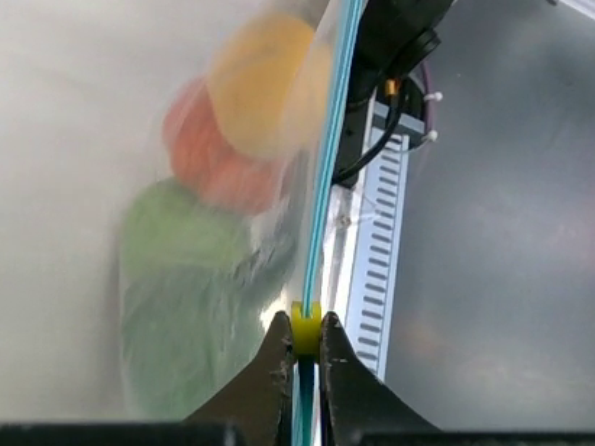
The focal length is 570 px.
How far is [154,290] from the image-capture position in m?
0.388

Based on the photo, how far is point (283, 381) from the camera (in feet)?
0.316

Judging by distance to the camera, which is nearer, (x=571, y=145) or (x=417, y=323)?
(x=417, y=323)

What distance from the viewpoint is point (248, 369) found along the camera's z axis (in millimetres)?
102

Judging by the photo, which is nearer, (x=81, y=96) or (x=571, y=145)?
(x=81, y=96)

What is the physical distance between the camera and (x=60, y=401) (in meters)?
0.346

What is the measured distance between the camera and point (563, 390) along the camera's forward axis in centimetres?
49.5

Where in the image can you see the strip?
(330, 123)

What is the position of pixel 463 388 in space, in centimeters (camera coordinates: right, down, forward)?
(13.8, 13.7, 45.6)

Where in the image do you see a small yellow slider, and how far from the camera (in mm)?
(304, 330), 130 mm

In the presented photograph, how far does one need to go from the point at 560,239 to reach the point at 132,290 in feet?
1.371

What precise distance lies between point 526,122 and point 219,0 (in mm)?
338

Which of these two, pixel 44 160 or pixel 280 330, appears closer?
pixel 280 330

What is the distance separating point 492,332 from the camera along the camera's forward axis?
19.18 inches

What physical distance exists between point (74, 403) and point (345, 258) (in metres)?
0.225

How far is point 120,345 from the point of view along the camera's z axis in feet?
1.217

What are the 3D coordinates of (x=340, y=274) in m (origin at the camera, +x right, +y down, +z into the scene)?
(0.035, 0.042, 0.453)

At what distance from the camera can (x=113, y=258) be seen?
15.38 inches

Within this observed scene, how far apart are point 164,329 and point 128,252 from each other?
6.0cm
